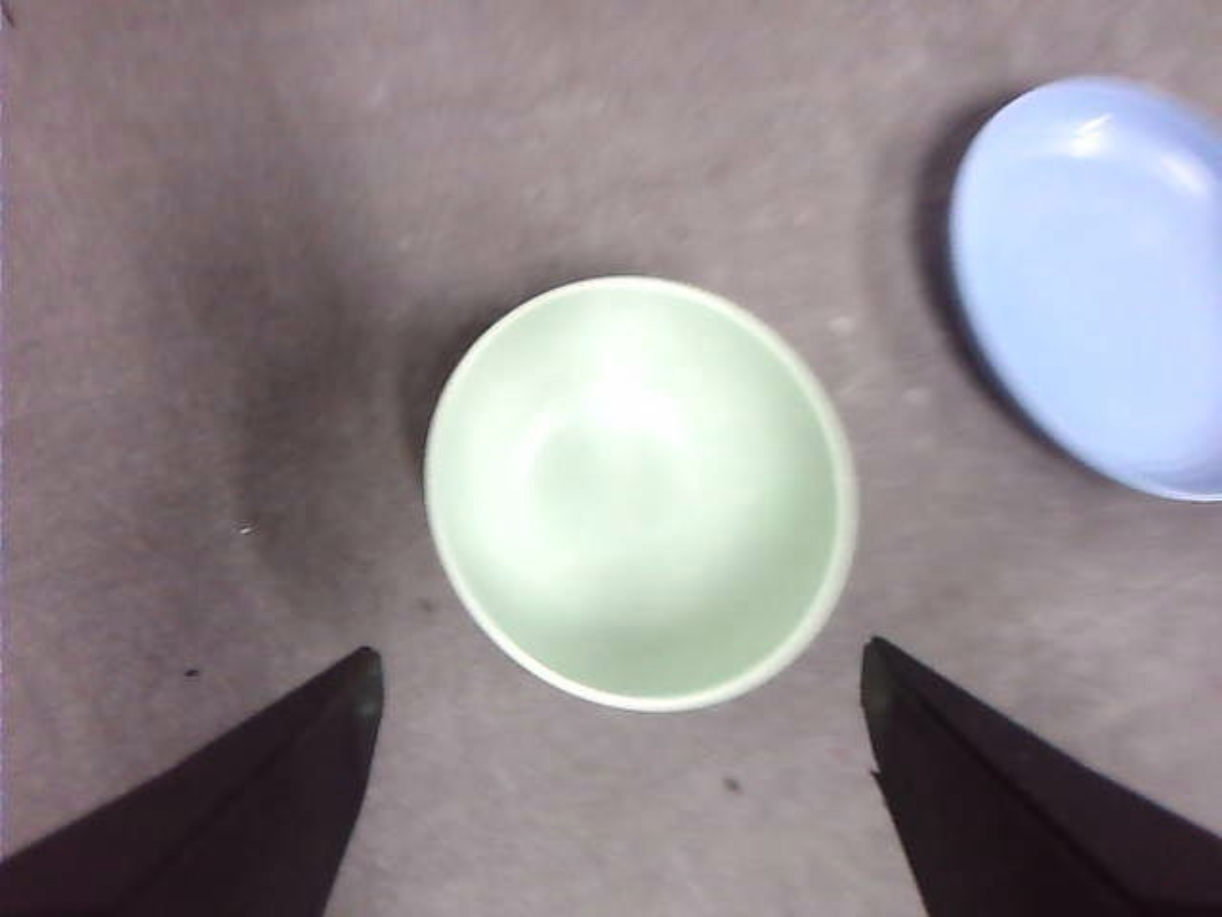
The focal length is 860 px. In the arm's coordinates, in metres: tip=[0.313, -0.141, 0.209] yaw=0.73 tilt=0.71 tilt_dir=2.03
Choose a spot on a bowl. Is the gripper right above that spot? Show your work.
Bowl: at (640, 486)
Where the gripper would land: (510, 714)
Offset right in the image ≈ 0.044 m
Offset up in the image ≈ 0.081 m
Image right, in the arm's axes = (cos(yaw), sin(yaw)) = (cos(0.73), sin(0.73)) = (0.745, 0.667)
Image up, in the arm's axes = (-sin(yaw), cos(yaw)) = (-0.667, 0.745)
Move = offset right × image right + offset up × image up = 0.044 × (0.745, 0.667) + 0.081 × (-0.667, 0.745) = (-0.021, 0.090) m
New position = tip + move = (0.313, -0.141) + (-0.021, 0.090) = (0.292, -0.051) m
Distance to move = √((-0.021)² + 0.090²) = 0.092 m
Lined up (within 0.02 m)? 0.092 ≥ 0.02, so no
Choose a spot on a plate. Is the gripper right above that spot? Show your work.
Plate: at (1110, 270)
Where the gripper would land: (510, 714)
Offset right in the image ≈ 0.268 m
Offset up in the image ≈ 0.198 m
Image right, in the arm's axes = (cos(yaw), sin(yaw)) = (cos(0.73), sin(0.73)) = (0.745, 0.667)
Image up, in the arm's axes = (-sin(yaw), cos(yaw)) = (-0.667, 0.745)
Move = offset right × image right + offset up × image up = 0.268 × (0.745, 0.667) + 0.198 × (-0.667, 0.745) = (0.068, 0.326) m
New position = tip + move = (0.313, -0.141) + (0.068, 0.326) = (0.381, 0.185) m
Distance to move = √(0.068² + 0.326²) = 0.333 m
Lined up (within 0.02 m)? 0.333 ≥ 0.02, so no
